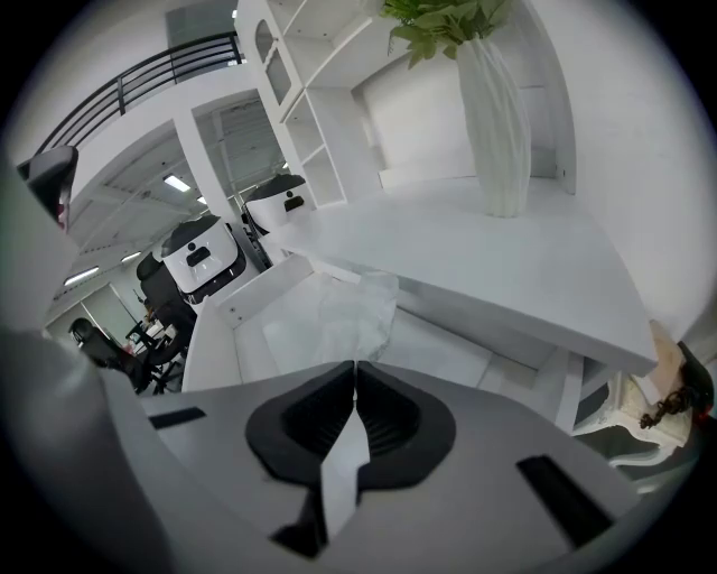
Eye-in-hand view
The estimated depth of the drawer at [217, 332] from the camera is 289 millimeters.
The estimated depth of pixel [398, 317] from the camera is 244 millimeters.
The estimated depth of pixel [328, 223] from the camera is 408 millimeters.
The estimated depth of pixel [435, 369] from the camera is 166 millimeters.
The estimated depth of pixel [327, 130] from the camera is 517 millimeters.
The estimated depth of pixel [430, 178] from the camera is 574 millimeters.
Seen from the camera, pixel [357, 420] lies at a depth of 150 millimeters.
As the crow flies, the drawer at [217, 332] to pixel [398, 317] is 362 millimeters.
